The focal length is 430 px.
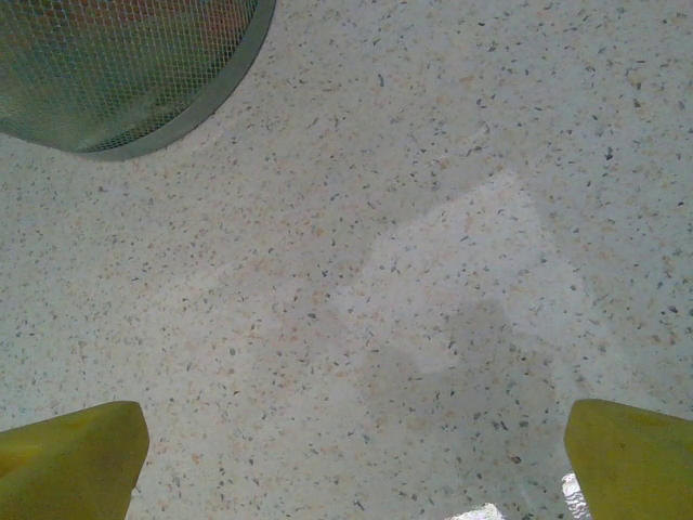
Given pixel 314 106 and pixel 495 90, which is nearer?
pixel 495 90

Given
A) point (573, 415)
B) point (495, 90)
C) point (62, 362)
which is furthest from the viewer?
point (62, 362)

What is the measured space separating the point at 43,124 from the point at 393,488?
0.256 metres

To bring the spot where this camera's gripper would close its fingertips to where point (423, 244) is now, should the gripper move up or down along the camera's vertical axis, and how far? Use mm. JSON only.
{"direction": "up", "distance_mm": 45}

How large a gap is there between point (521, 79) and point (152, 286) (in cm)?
23.2

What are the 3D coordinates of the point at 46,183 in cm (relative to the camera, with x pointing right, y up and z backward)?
(-20.8, 5.6, -28.8)

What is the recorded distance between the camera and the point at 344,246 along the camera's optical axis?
8.74 inches

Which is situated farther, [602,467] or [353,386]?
[353,386]

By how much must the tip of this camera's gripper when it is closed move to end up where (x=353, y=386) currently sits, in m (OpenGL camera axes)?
(0.001, -0.026, -0.117)

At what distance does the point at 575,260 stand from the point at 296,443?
0.161 meters

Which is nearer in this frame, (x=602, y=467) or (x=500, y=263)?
(x=602, y=467)

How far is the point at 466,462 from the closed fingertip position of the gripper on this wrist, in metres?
0.124

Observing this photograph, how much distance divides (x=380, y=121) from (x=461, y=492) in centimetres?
18.6

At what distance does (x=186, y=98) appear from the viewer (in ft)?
0.773

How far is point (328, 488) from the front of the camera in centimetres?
20.6

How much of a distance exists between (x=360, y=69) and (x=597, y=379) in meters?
0.195

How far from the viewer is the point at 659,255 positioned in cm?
18.2

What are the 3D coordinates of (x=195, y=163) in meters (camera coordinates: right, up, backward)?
(-0.093, 0.061, -0.256)

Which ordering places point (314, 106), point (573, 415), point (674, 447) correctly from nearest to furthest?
point (674, 447) < point (573, 415) < point (314, 106)

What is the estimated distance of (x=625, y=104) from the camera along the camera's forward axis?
194mm

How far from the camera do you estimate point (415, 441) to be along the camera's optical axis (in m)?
0.198

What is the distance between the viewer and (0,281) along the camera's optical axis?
28.7 cm

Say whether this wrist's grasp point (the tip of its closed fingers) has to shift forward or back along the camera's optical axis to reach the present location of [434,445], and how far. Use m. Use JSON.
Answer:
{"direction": "forward", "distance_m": 0.103}

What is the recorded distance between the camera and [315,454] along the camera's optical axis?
21.0cm

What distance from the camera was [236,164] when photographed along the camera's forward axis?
0.812ft

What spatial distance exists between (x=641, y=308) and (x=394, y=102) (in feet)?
0.502

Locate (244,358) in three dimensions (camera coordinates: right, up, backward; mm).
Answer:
(-56, -51, -229)
